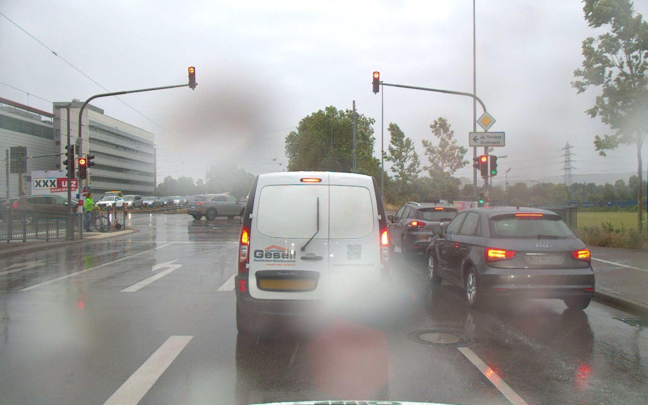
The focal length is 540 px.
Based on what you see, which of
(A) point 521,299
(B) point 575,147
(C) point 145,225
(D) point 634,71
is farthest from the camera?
(C) point 145,225

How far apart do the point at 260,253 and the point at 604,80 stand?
15.4 metres

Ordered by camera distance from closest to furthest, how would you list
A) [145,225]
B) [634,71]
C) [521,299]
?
[521,299] < [634,71] < [145,225]

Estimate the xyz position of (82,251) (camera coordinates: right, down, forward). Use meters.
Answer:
(-10.26, 2.06, 22.64)

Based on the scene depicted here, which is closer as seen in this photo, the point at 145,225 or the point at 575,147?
the point at 575,147

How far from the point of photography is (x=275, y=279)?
18.7ft

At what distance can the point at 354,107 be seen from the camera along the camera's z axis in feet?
220

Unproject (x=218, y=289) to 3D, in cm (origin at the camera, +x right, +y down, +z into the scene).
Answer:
(-113, 87, 553)

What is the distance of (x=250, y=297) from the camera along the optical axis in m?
5.71

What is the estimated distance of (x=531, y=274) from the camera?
721 centimetres

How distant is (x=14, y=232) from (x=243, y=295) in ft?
40.8

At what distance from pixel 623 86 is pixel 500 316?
12124 mm

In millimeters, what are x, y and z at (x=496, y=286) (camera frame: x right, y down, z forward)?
(2234, 1111, 7270)

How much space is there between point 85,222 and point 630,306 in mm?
21031

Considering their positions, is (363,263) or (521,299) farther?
(521,299)

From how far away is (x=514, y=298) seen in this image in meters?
7.26

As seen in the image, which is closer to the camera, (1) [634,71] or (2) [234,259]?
(2) [234,259]

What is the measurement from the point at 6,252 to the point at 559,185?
779 inches

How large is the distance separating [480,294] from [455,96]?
1695 cm

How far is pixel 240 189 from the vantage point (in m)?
5.80

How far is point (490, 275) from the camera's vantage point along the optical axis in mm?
7290

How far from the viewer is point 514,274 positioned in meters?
7.25

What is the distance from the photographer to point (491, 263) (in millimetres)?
7387
